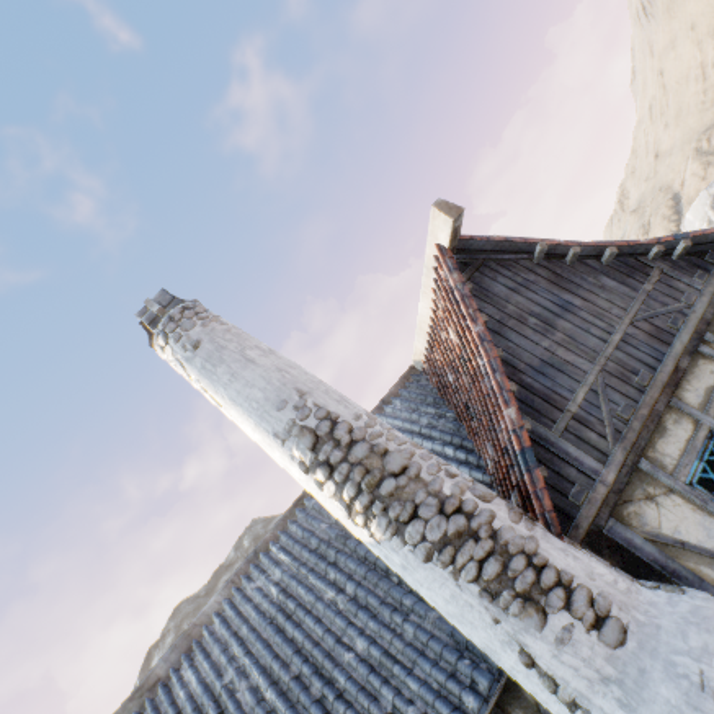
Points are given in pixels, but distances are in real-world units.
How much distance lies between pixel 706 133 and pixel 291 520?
5429 centimetres

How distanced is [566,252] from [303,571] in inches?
202

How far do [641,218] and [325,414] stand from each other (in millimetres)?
63765

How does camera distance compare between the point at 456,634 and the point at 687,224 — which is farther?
the point at 687,224

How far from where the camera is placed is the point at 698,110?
49.3m

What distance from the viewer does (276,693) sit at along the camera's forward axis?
563 centimetres

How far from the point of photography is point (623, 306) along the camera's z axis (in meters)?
5.99

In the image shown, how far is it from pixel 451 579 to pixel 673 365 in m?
3.38

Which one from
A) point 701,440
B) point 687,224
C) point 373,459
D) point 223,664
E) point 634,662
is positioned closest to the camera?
point 634,662

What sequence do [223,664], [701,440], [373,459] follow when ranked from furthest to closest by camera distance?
[223,664] → [701,440] → [373,459]

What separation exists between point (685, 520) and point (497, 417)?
195 cm

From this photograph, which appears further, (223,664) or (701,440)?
(223,664)

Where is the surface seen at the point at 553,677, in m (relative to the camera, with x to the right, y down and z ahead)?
(1.47, 2.38, 3.97)

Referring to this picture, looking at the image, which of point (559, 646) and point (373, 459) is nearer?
point (559, 646)

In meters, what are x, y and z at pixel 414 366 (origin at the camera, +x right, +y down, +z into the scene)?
(0.98, 0.15, 8.88)

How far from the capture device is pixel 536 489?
465 centimetres

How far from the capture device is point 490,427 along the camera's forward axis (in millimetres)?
5687

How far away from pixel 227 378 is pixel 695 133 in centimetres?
5906

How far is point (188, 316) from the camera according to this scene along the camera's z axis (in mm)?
5761

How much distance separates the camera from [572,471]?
5025 mm

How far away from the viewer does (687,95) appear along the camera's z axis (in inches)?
2082

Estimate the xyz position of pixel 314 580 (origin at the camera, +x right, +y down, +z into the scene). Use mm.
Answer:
(-508, 2711, 6523)

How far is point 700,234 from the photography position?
19.9ft
